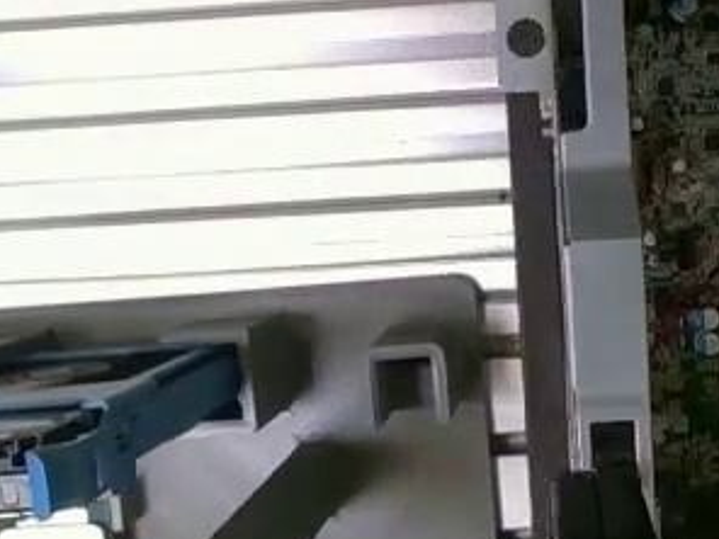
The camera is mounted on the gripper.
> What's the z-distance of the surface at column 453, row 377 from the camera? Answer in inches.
approximately 14.8 inches
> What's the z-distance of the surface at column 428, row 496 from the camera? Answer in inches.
approximately 15.2 inches
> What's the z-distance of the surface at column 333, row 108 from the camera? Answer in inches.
approximately 15.1 inches
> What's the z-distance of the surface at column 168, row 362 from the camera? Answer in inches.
approximately 13.1 inches
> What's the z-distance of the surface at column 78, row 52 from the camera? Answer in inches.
approximately 15.9 inches
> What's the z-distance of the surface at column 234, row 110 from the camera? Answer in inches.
approximately 15.4 inches
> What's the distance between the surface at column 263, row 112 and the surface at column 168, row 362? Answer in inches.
approximately 4.4 inches
